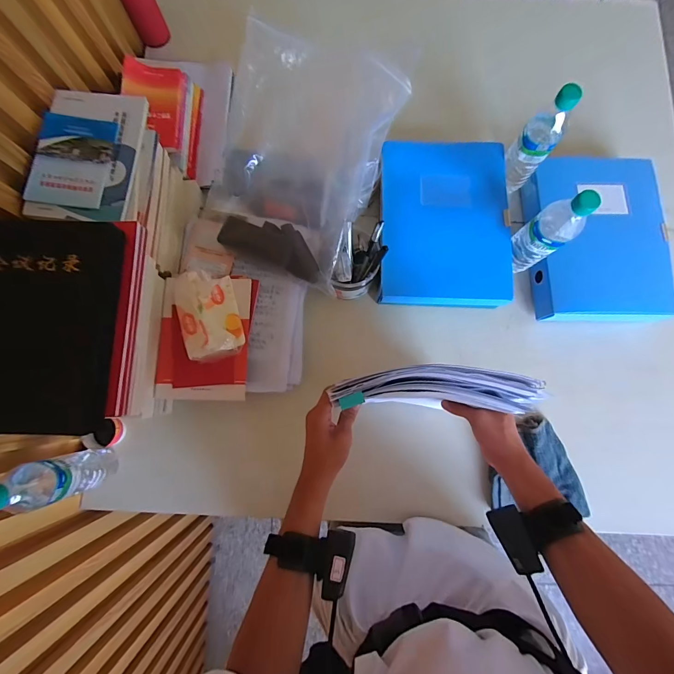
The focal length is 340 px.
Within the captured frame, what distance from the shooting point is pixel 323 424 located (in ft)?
1.454

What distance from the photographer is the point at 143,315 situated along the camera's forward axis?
493 millimetres

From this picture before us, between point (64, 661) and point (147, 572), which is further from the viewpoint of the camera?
point (147, 572)

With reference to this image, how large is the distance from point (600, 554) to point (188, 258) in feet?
2.350

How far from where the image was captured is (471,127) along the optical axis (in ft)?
2.474

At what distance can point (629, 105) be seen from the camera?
2.645 ft

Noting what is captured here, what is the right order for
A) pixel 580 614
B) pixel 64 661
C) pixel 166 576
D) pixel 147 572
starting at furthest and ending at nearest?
pixel 166 576
pixel 147 572
pixel 64 661
pixel 580 614

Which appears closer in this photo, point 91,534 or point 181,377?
point 181,377

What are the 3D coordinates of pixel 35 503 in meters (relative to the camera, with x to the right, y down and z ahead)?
(-0.436, 0.241, 0.491)

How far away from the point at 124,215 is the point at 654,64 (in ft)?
3.882

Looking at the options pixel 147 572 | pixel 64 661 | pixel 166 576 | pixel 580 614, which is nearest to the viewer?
pixel 580 614

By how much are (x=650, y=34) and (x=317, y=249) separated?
966 millimetres

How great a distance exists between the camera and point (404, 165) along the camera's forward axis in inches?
25.48

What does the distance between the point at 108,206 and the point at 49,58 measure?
11.41 inches

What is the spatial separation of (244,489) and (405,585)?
349 millimetres

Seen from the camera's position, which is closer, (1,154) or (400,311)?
(1,154)

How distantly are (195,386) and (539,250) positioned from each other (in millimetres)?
627

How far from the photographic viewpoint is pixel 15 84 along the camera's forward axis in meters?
0.484

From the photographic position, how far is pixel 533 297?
0.678 metres

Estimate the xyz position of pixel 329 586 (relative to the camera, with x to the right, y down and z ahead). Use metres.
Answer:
(-0.008, 0.287, 0.390)

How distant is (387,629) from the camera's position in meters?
0.378

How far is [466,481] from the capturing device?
0.613 meters

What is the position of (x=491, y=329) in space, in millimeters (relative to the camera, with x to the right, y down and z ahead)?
(318, -16, 699)
